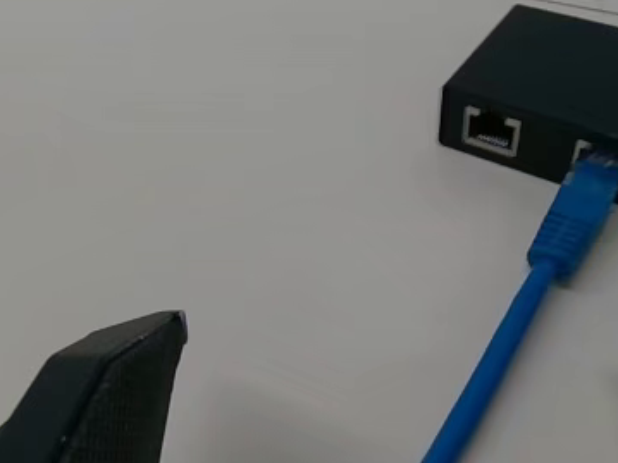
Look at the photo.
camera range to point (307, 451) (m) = 0.115
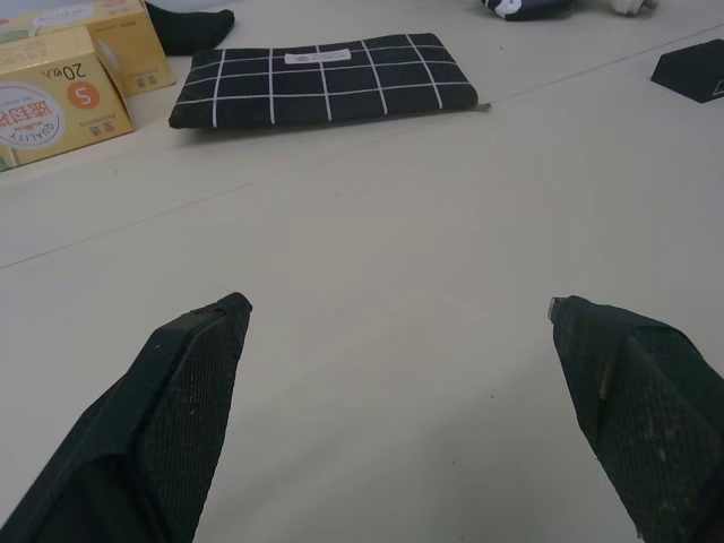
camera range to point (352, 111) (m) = 0.303
